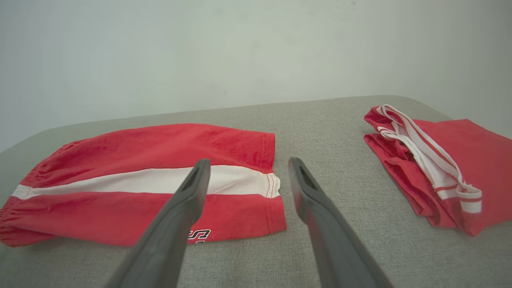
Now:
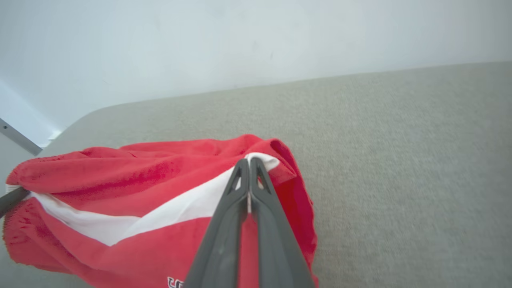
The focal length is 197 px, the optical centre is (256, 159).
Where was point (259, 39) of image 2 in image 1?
[214, 78]
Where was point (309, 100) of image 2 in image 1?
[248, 112]
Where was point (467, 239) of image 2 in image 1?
[330, 165]
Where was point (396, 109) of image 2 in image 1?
[300, 115]
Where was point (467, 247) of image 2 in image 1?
[329, 168]
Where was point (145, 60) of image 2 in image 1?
[111, 86]
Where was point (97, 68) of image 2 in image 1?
[59, 90]
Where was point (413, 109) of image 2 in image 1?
[309, 115]
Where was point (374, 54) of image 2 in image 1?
[296, 94]
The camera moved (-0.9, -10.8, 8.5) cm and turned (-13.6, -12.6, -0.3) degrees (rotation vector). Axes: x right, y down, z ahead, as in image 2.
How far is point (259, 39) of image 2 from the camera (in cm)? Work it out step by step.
Same point in image 1: (214, 78)
Lens distortion: small
Without the rotation = (214, 78) rotated by (13.6, 12.6, 0.3) degrees = (256, 19)
Shift in y = 19 − 39 = -20 px
Pixels from centre = 19 − 159 = -140 px
Depth = (focal length × move down − pixels from centre × move ahead) ÷ shift = (197 × (-10.8) − (-140) × 8.5) ÷ (-20) = (-2127.6 − (-1190)) ÷ (-20) = -937.6 ÷ (-20) = 46.9 cm
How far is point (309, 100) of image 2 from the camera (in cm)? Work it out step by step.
Same point in image 1: (248, 112)
Lens distortion: small
Without the rotation = (248, 112) rotated by (13.6, 12.6, 0.3) degrees = (294, 57)
Shift in y = 57 − 100 = -43 px
Pixels from centre = 57 − 159 = -102 px
Depth = (focal length × move down − pixels from centre × move ahead) ÷ shift = (197 × (-10.8) − (-102) × 8.5) ÷ (-43) = (-2127.6 − (-867)) ÷ (-43) = -1260.6 ÷ (-43) = 29.3 cm
